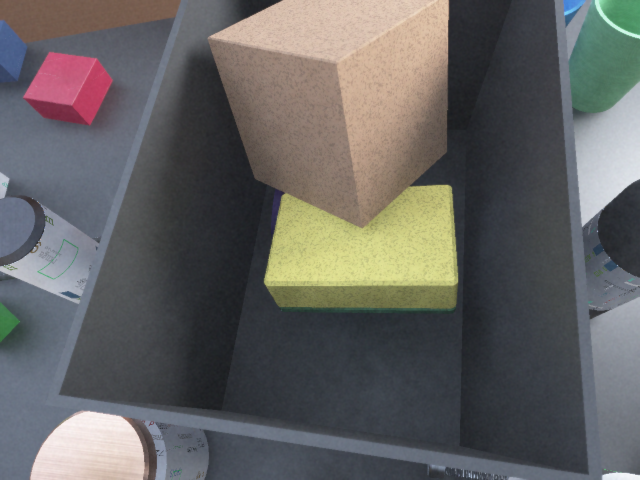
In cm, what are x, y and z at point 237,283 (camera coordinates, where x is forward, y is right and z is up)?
(38.6, -7.0, -3.7)

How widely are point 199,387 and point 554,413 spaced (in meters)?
0.230

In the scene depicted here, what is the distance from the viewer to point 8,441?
15.09 inches

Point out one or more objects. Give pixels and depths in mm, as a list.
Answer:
- can [44, 248]: 312 mm
- block [68, 88]: 480 mm

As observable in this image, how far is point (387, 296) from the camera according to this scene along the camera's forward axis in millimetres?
256

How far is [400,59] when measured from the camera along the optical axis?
226 mm

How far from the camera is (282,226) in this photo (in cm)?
28.3

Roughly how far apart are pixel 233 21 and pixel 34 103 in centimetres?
29.7

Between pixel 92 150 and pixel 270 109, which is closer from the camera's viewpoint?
pixel 270 109

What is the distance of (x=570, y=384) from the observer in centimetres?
16.9

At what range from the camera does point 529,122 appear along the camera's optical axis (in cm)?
24.9

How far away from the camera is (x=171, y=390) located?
275mm

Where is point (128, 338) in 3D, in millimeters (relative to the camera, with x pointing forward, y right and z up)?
(221, -93, -48)

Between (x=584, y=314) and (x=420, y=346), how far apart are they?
22.1 cm

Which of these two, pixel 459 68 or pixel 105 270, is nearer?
pixel 105 270

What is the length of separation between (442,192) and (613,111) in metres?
0.300

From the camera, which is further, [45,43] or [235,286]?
[45,43]

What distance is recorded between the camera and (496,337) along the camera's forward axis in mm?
275
